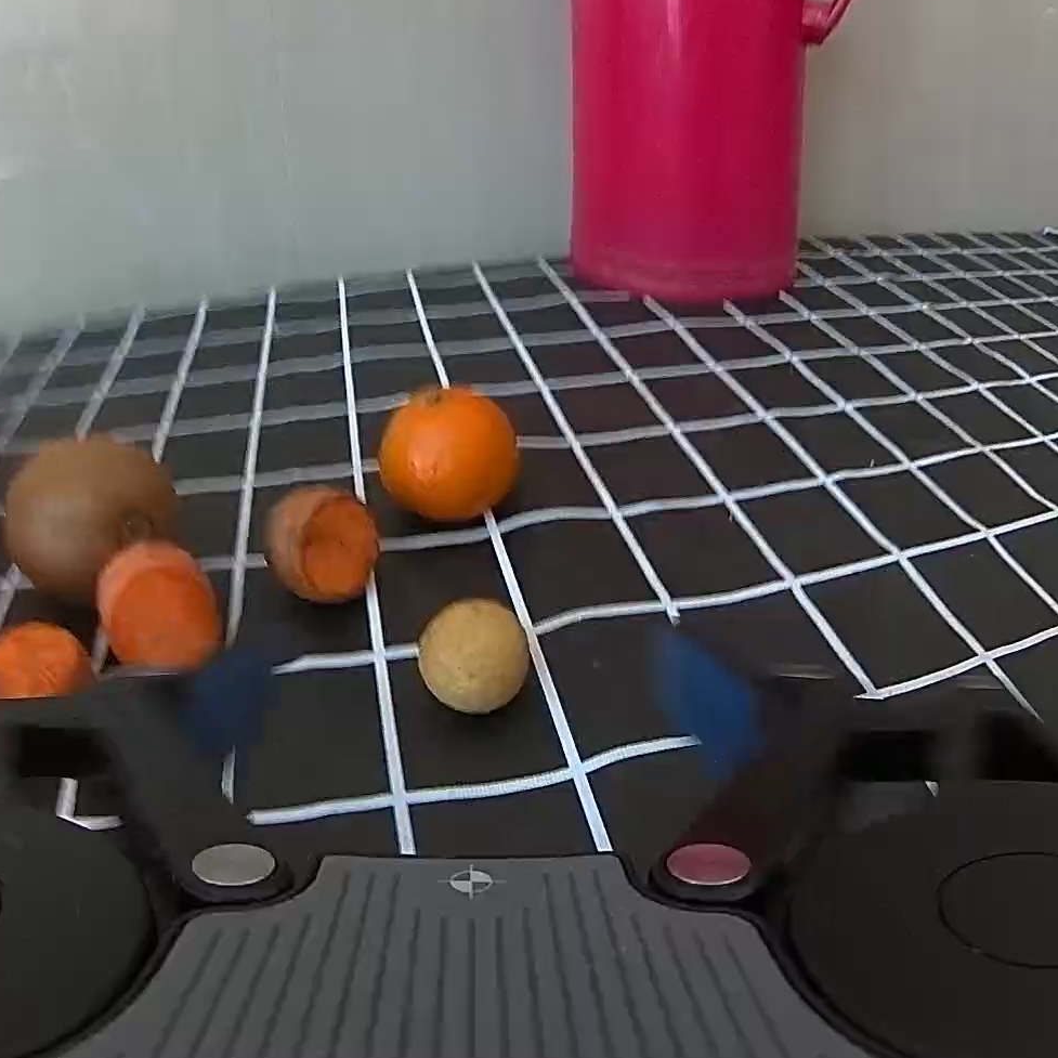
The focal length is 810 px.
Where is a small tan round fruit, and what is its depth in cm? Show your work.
Location: (473, 655)
Opposite edges: (434, 615), (515, 696)
Apparent size = √((515 − 434)² + (696 − 615)²) = 115 px
True size ≈ 2.6 cm
Depth = focal length × true size ÷ apparent size = 810 × 2.6 ÷ 115 = 18.3 cm
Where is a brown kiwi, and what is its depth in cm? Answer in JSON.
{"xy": [83, 512], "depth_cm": 19.4}
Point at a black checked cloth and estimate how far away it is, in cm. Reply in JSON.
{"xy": [906, 446], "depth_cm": 27.4}
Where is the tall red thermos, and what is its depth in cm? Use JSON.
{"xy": [690, 13], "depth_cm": 34.6}
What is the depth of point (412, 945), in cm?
5.2
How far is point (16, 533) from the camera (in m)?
0.197
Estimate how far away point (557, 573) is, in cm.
22.5
